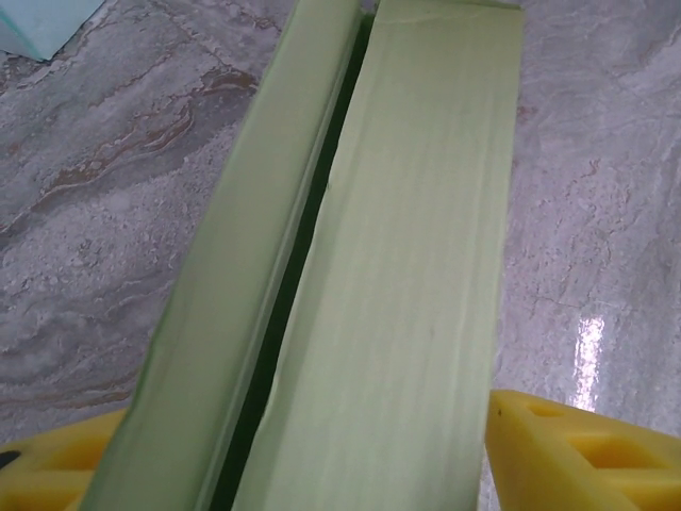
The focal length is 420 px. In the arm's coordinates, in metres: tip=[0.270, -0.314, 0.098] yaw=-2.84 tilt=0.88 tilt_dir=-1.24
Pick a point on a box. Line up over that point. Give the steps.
Box: at (415, 266)
Going straight down, the gripper lands at: (351, 413)
Gap right in the image ≈ 0.013 m
Gap up in the image ≈ 0.025 m
Image right, in the arm's axes = (cos(yaw), sin(yaw)) = (cos(-2.84), sin(-2.84)) = (-0.955, -0.297)
Image up, in the arm's axes = (-sin(yaw), cos(yaw)) = (0.297, -0.955)
Move = gap right × image right + gap up × image up = 0.013 × (-0.955, -0.297) + 0.025 × (0.297, -0.955) = (-0.005, -0.028) m
New position = tip + move = (0.270, -0.314) + (-0.005, -0.028) = (0.265, -0.342) m
Distance to move = √((-0.005)² + (-0.028)²) = 0.028 m
Already lined up (within 0.02 m)? 0.028 ≥ 0.02, so no
